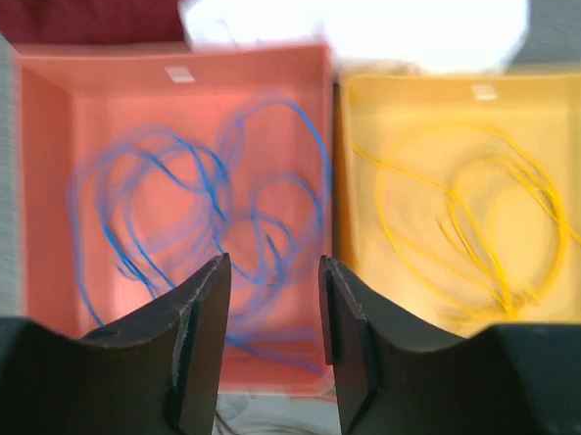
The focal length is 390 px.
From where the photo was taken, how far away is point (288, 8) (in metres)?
0.230

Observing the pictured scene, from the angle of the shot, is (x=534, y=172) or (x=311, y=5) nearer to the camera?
(x=311, y=5)

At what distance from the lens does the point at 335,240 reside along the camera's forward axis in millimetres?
249

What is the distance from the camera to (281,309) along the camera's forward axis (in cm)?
27.2

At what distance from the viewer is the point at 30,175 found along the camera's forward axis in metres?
0.227

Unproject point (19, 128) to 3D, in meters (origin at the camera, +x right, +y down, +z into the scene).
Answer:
(-0.159, -0.052, 0.219)

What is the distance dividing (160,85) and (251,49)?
0.269 feet

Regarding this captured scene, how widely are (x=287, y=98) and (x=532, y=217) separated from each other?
0.193 meters

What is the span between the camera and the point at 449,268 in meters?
0.273

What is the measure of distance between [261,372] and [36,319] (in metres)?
0.140

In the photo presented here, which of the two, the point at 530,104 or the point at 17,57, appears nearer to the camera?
the point at 17,57

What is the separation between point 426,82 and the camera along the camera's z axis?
218 millimetres

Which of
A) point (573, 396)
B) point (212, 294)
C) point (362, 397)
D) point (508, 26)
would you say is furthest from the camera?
point (508, 26)

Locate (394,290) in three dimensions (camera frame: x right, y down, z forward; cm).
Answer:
(7.4, 5.2, 27.3)

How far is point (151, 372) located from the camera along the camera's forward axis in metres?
0.060

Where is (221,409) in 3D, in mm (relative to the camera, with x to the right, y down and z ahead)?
(-49, 138, 273)

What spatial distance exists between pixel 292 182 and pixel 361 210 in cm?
5.2

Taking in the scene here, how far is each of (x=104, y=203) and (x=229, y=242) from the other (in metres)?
0.095

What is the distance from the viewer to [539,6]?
0.903ft

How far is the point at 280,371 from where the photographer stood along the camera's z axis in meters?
0.243

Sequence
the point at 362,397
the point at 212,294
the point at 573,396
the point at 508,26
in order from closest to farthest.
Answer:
the point at 573,396
the point at 362,397
the point at 212,294
the point at 508,26

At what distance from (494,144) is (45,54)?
0.292 meters

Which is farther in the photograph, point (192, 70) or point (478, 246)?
point (478, 246)
